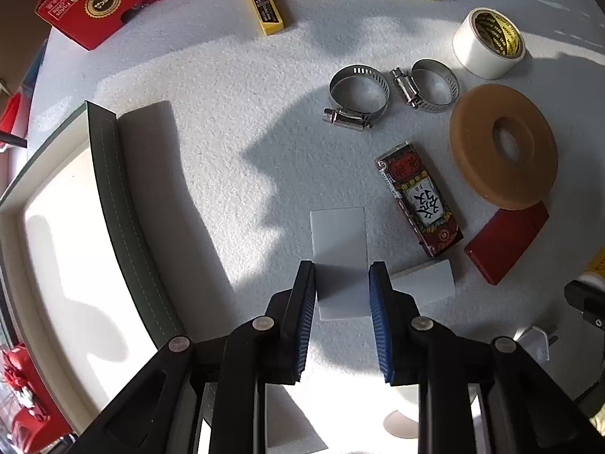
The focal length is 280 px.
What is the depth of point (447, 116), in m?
0.195
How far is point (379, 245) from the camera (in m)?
0.188
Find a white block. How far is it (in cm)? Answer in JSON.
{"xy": [338, 249], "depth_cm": 11.9}
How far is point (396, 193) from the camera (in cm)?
18.6
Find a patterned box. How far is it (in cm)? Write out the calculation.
Location: (418, 204)
Opposite edges: (391, 150), (448, 249)
Size in pixels = √((448 − 391)² + (249 − 150)²) = 114 px
True size ≈ 8.0 cm
Depth = focal length × true size ÷ size in pixels = 280 × 8.0 ÷ 114 = 19.6 cm
